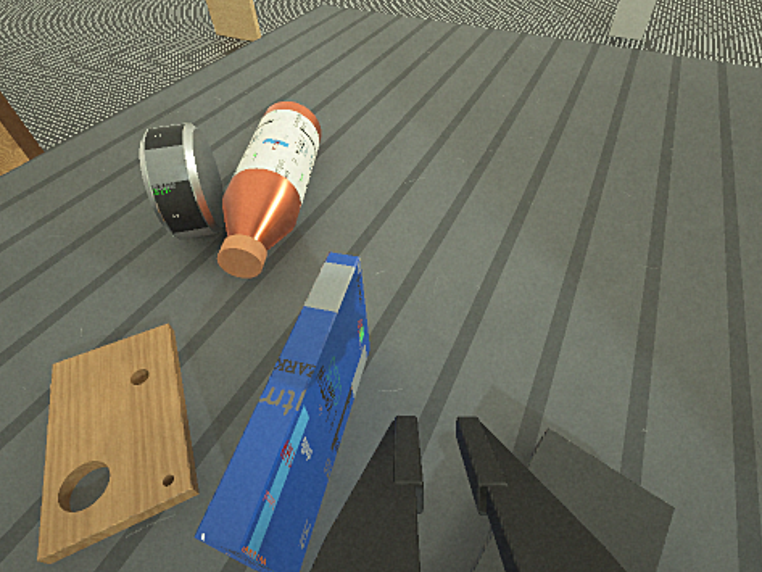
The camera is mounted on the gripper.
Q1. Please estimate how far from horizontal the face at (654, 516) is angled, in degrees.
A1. 0 deg

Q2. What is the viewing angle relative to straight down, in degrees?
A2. 40 deg

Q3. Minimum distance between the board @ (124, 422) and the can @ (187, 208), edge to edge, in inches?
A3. 2.8 inches

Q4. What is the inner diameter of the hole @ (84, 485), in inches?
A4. 0.9 inches

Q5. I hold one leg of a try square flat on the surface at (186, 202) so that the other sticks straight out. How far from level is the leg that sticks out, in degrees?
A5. 15 deg

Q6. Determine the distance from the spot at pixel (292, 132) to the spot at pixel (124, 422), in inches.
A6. 9.6 inches

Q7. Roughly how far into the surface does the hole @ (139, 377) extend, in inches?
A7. 0.3 inches

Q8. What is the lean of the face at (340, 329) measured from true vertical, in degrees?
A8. 0 deg

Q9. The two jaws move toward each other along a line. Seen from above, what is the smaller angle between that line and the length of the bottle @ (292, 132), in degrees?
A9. 89 deg

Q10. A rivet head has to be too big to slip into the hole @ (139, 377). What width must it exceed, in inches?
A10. 0.4 inches

